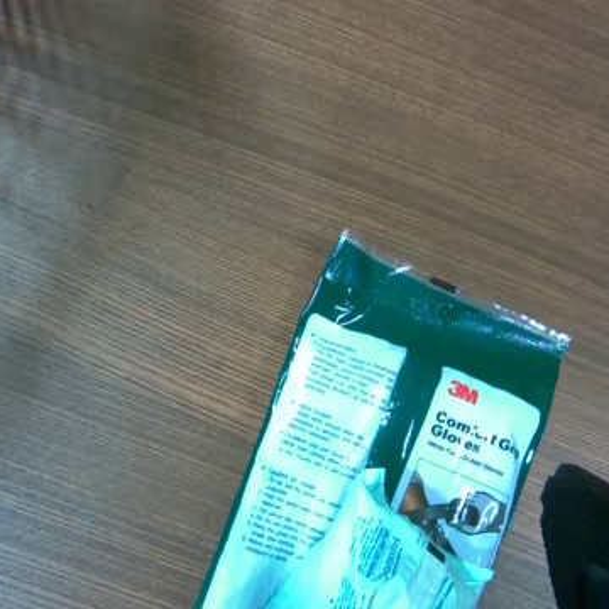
[request] Should the end effector go left or right so it's aligned with the long green packet seen at (x=413, y=396)? Use a full sentence.
[reply] To line up with the long green packet seen at (x=413, y=396), the gripper must shift right.
[request] Depth reading at the long green packet seen at (x=413, y=396)? Use cm. Use a full sentence.
[reply] Relative to the camera, the long green packet seen at (x=413, y=396) sits at a depth of 26.8 cm.
